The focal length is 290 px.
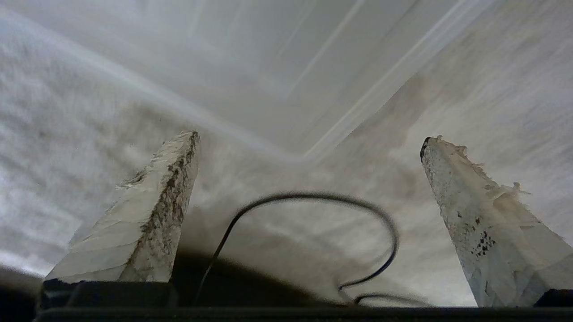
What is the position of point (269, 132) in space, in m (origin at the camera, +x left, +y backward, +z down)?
(0.017, -0.261, -0.027)

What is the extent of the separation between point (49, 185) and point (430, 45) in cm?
45.6

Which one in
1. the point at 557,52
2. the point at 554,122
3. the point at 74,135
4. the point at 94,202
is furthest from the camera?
the point at 94,202

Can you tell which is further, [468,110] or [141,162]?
[141,162]

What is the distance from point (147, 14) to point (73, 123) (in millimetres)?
160

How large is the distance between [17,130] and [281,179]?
28.1 centimetres

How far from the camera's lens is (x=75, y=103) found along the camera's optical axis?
0.858 feet

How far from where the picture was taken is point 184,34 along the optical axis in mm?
199

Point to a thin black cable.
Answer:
(313, 197)

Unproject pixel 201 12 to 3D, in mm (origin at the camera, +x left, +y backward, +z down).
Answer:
(57, -187, -98)

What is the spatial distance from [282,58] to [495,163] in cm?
21.0

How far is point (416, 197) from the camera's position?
1.010 ft

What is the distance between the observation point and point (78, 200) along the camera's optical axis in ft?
1.290

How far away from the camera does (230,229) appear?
408 millimetres

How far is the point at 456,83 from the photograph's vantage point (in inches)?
8.08

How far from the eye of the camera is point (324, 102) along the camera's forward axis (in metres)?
0.231

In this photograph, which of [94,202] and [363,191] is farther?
[94,202]

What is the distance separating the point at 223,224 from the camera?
0.404 m
